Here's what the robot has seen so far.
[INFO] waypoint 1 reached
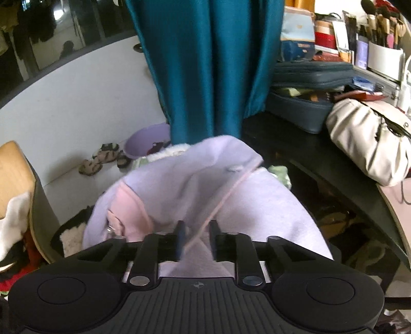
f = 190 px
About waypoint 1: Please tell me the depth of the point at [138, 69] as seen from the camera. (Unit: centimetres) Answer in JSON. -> {"answer_cm": 137.6}
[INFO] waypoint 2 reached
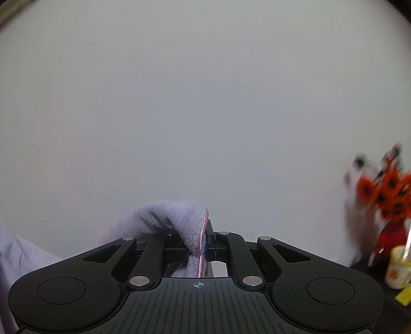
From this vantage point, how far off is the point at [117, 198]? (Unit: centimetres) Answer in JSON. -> {"answer_cm": 38.4}
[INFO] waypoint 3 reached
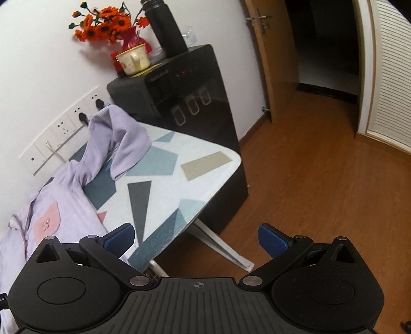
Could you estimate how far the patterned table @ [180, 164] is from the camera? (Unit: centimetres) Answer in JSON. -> {"answer_cm": 35.8}
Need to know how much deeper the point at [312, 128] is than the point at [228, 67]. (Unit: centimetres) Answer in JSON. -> {"answer_cm": 41.6}
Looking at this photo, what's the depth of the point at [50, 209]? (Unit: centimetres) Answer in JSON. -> {"answer_cm": 38.4}
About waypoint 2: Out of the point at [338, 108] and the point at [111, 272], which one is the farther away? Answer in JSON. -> {"answer": "point at [338, 108]"}
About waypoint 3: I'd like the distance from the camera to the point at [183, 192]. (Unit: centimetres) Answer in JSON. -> {"answer_cm": 30.9}
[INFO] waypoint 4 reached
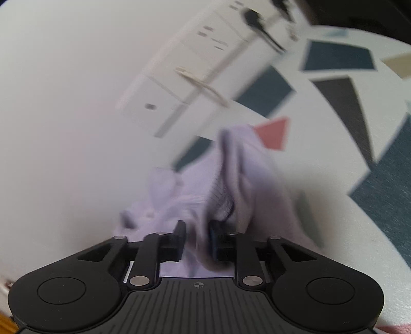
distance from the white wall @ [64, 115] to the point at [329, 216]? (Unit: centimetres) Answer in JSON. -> {"answer_cm": 41.6}
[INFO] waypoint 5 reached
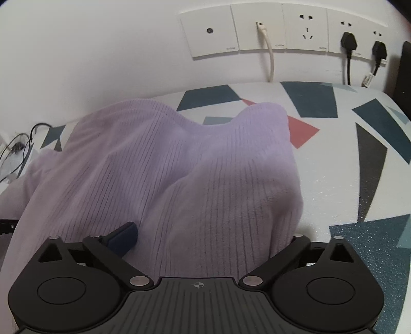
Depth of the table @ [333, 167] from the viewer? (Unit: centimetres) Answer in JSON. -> {"answer_cm": 16.5}
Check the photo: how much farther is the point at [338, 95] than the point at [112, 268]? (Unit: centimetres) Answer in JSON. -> {"answer_cm": 17.7}
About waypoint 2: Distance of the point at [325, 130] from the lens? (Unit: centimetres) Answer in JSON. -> {"answer_cm": 36.3}
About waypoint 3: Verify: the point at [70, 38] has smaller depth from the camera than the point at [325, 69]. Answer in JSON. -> {"answer": true}
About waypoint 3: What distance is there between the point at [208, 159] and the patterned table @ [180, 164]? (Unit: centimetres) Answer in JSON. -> {"answer_cm": 5.5}
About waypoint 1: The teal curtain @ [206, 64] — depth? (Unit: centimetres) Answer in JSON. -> {"answer_cm": 31.7}
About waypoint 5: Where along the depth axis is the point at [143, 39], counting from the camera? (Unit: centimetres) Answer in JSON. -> {"answer_cm": 26.5}
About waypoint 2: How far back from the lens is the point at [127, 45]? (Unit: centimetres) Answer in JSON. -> {"answer_cm": 34.0}
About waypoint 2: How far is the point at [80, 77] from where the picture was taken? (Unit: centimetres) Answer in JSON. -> {"answer_cm": 35.2}
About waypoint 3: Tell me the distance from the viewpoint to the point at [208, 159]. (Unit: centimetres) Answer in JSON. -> {"answer_cm": 34.5}
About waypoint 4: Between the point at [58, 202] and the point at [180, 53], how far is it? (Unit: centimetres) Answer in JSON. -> {"answer_cm": 42.3}
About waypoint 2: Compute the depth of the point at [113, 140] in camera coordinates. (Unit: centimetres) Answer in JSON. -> {"answer_cm": 37.2}
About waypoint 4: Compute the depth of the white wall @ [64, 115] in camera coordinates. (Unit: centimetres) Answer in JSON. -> {"answer_cm": 28.0}
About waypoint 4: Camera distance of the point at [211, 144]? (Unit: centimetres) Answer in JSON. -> {"answer_cm": 31.6}
